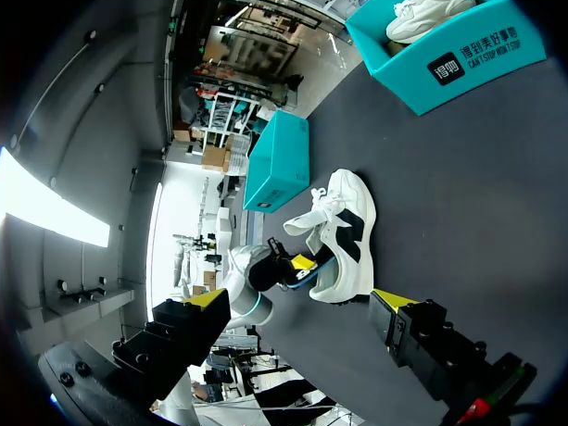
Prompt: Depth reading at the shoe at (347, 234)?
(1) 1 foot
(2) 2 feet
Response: (1)

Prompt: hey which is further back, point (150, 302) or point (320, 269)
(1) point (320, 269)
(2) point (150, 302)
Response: (2)

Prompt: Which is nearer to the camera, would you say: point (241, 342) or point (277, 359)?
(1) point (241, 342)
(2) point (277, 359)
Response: (2)

